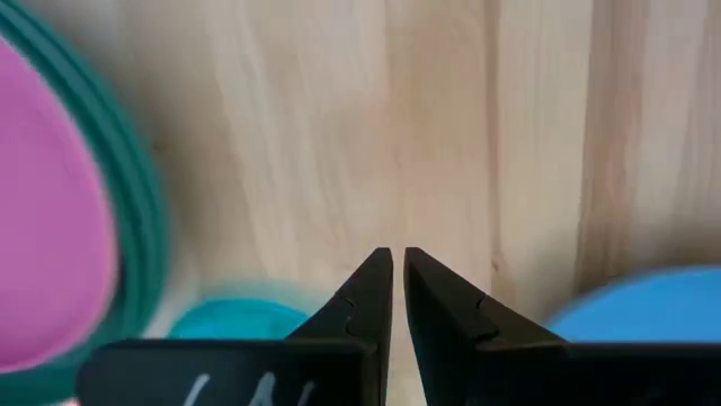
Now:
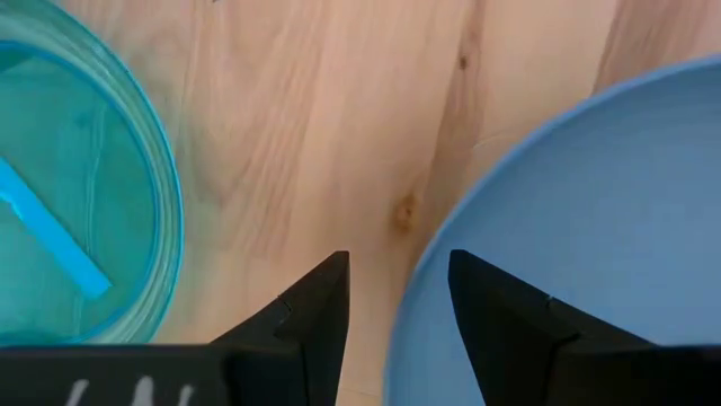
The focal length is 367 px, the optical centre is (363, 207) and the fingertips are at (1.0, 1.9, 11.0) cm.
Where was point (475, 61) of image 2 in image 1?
[502, 265]
